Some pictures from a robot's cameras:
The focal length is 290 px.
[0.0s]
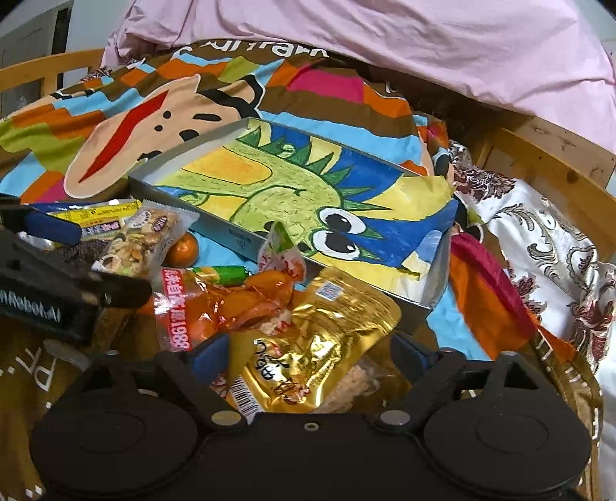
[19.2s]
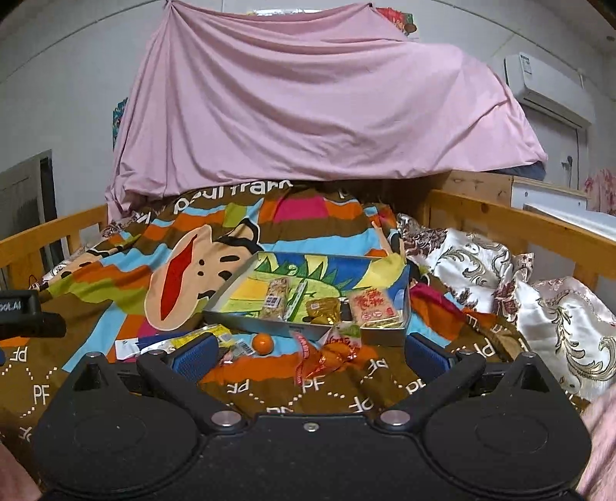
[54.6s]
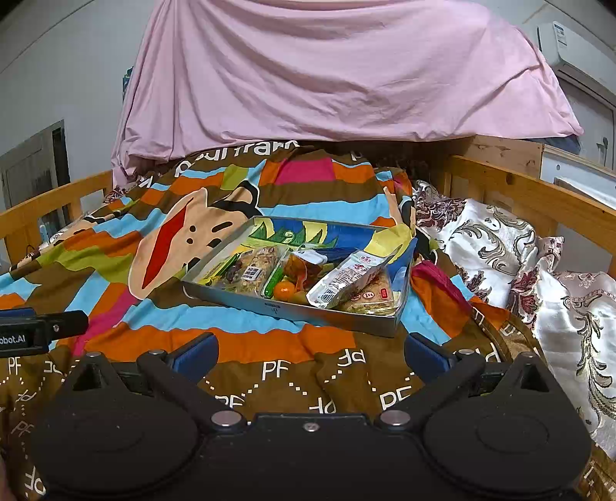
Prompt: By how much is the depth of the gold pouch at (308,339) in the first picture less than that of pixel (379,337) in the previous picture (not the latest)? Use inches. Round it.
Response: 10 in.

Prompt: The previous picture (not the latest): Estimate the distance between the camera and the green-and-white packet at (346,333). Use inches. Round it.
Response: Around 16 in.

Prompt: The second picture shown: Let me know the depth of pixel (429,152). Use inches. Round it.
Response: Around 30 in.

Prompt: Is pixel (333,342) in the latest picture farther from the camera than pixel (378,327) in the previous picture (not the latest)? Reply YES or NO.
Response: NO.

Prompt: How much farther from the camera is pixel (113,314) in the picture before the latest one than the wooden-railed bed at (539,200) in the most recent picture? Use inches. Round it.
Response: 2 in.

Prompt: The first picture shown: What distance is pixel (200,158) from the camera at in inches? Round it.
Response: Around 15 in.

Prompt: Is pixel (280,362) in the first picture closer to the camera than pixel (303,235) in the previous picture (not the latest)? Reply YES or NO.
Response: YES.

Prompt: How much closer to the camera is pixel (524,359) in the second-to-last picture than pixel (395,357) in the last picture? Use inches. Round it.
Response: 9 in.

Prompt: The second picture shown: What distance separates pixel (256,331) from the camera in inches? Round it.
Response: Around 18 in.

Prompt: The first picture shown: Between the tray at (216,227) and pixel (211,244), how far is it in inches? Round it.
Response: Around 1 in.

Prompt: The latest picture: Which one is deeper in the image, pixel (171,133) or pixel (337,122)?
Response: Pixel (171,133).

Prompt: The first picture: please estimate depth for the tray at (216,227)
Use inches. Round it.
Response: Around 10 in.

